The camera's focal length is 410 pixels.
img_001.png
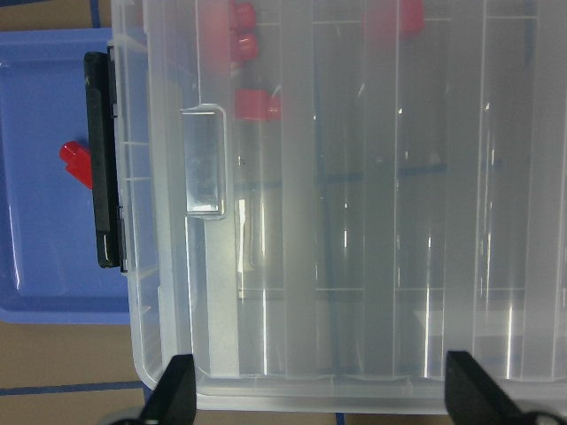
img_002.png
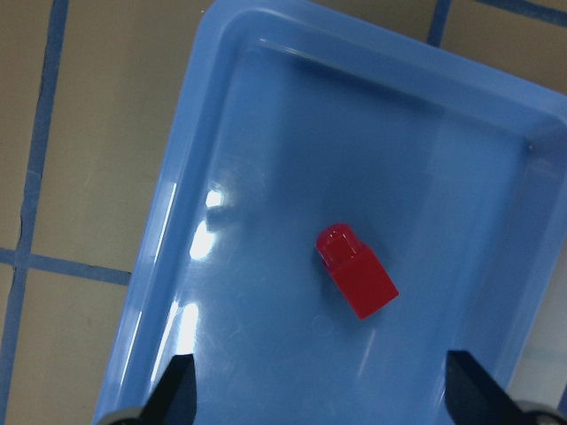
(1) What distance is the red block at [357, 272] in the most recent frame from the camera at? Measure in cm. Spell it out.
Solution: Twenty-five centimetres
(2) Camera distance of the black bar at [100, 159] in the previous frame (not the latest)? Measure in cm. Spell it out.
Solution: Thirty-three centimetres
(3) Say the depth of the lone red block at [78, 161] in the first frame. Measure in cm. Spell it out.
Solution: Forty-five centimetres
